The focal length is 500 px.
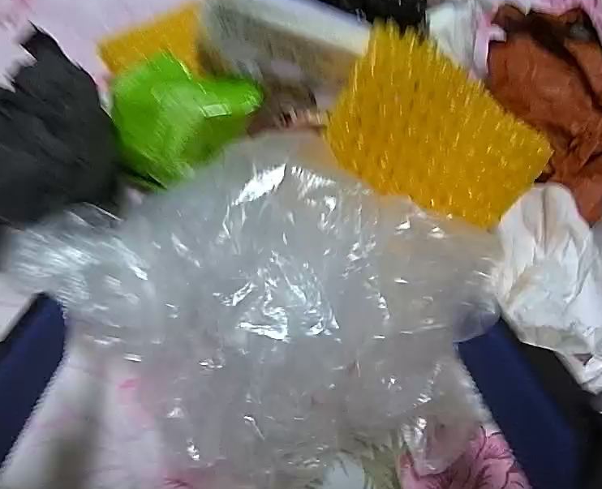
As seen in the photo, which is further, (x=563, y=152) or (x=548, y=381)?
(x=563, y=152)

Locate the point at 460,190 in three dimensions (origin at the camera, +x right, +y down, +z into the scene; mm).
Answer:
(46, -15, 139)

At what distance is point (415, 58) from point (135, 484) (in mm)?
150

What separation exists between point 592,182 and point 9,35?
27.8 centimetres

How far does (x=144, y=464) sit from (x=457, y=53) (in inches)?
7.39

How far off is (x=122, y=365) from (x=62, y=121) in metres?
0.076

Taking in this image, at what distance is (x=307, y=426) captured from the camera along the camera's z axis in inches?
4.72

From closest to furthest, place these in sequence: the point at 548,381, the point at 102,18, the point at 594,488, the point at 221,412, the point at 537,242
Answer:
the point at 594,488 < the point at 548,381 < the point at 221,412 < the point at 537,242 < the point at 102,18

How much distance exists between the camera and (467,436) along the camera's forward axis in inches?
5.45

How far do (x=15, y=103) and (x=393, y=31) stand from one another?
0.381 ft

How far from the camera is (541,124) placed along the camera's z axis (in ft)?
0.570

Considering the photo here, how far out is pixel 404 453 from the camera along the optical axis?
0.138m

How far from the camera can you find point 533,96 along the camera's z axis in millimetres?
176

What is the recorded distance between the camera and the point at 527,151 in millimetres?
133

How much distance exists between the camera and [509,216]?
0.164 m

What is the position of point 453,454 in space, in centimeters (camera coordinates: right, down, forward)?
(4.7, 6.5, 13.9)

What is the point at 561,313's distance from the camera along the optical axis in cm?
13.3

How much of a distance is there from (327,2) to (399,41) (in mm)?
63

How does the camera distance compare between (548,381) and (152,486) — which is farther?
(152,486)

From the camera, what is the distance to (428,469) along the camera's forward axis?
0.137 m

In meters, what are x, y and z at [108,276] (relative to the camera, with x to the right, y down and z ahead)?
(-0.052, 0.010, 0.129)

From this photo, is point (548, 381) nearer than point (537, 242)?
Yes

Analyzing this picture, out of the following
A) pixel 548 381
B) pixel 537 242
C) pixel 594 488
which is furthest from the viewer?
pixel 537 242
